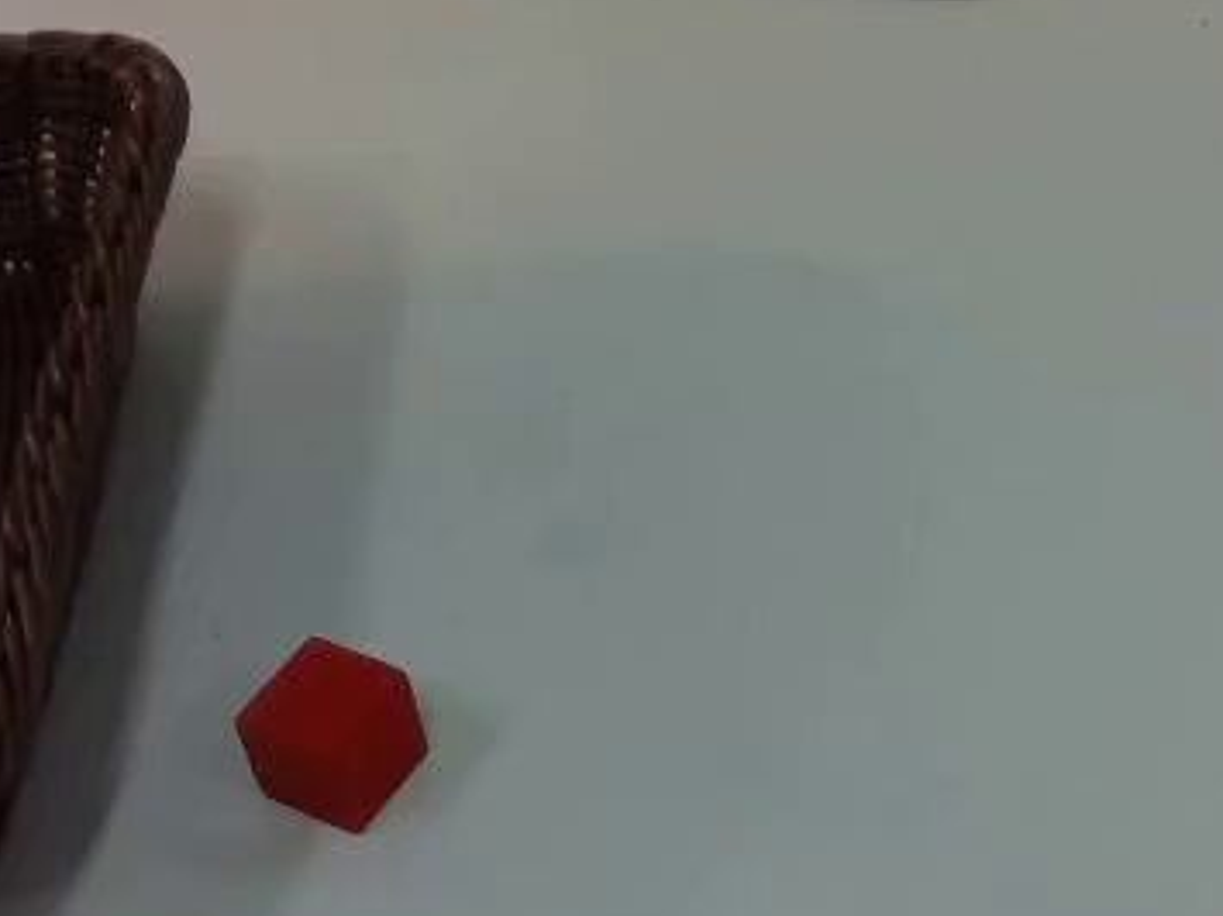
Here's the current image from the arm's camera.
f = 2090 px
At what distance from the camera does the red block appear in centimeters? Return JSON.

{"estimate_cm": 47.9}

What gripper opening do I need for the red block in centimeters? Return JSON.

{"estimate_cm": 3.8}

